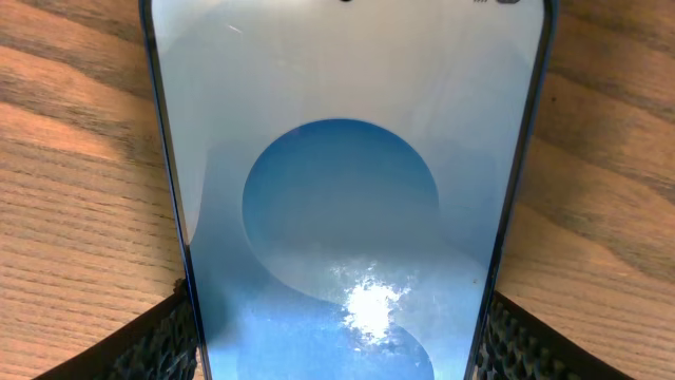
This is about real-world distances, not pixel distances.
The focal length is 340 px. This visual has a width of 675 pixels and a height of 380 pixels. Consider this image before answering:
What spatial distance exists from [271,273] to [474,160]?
0.167 ft

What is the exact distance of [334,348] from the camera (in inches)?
3.43

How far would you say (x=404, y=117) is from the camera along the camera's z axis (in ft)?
0.216

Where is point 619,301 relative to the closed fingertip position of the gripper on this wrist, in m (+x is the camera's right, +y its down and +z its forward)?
(0.080, -0.002, 0.000)

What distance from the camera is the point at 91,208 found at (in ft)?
0.280

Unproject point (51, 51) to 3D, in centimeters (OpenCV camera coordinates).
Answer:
(-6.1, -2.9, 7.1)

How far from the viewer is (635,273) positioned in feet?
0.302

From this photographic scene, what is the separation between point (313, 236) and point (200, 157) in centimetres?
2.9

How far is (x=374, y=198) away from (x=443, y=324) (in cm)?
3.9

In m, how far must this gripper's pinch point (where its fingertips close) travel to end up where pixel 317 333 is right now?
0.011

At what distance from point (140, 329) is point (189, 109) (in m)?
0.048

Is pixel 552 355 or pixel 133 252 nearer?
pixel 552 355

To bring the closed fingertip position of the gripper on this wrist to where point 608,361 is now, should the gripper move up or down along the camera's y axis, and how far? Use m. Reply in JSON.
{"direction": "down", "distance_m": 0.019}

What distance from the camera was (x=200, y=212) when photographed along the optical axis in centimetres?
7.4

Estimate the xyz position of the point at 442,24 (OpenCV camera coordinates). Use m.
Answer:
(0.018, -0.029, 0.060)

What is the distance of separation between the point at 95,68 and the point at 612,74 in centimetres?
11.1

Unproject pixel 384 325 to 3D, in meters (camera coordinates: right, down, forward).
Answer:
(0.011, 0.033, 0.084)

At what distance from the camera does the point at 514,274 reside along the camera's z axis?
92 mm

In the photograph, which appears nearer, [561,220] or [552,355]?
[552,355]

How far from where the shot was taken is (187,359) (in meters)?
0.092

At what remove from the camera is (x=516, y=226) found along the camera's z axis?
0.086 meters

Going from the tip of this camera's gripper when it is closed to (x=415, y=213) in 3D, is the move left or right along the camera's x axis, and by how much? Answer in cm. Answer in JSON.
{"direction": "right", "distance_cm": 1.7}

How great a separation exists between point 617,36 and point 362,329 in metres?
0.086

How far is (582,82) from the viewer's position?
7.4 cm
